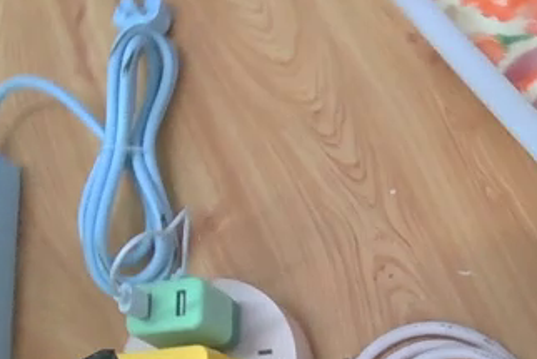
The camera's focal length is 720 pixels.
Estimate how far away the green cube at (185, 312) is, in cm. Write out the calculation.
Physical size ≈ 5.4 cm
Edges: (129, 311), (237, 314)
Apparent size = √((237 − 129)² + (314 − 311)²) = 108 px
Distance from the camera = focal length × physical size ÷ apparent size = 720 × 5.4 ÷ 108 = 36.0 cm
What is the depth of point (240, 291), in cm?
37.9
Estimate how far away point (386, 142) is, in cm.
42.1
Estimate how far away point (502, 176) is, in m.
0.397
